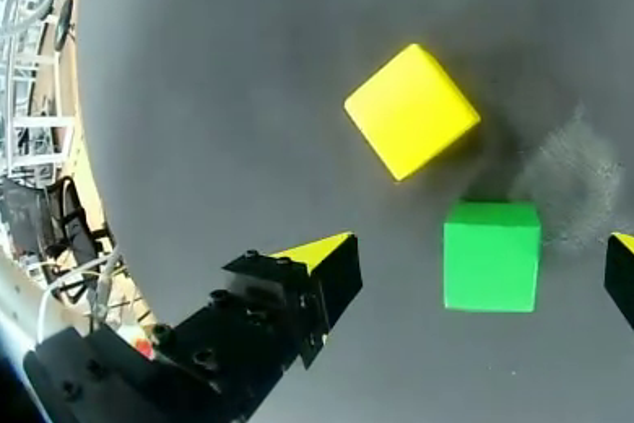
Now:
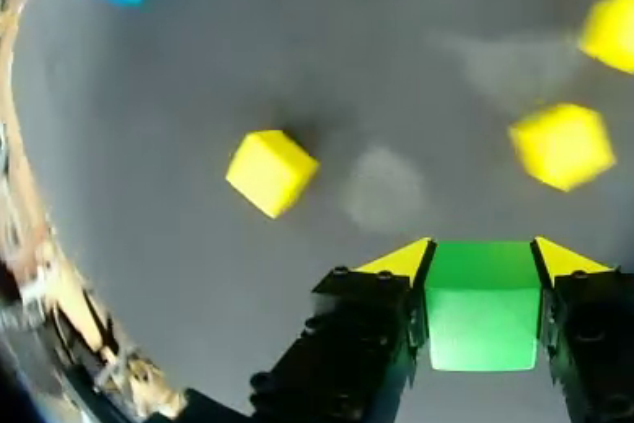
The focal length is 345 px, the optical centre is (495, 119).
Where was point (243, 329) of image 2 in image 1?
hidden
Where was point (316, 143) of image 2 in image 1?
[490, 91]
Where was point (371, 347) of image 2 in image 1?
on the gripper
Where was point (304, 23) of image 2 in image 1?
out of view
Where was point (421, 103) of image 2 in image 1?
out of view
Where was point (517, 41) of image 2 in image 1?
out of view
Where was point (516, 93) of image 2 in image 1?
out of view
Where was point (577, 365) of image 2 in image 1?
on the gripper
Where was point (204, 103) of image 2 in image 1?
out of view
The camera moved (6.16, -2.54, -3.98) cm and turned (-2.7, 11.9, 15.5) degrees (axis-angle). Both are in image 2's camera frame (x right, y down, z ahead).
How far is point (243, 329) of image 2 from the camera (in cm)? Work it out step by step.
Match in image 1: hidden, so can't triangulate
Depth ≈ 15.7 cm
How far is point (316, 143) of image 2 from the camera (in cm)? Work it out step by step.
Match in image 1: (490, 91)
Lens distortion: too large to triangulate
Depth ≈ 16.5 cm
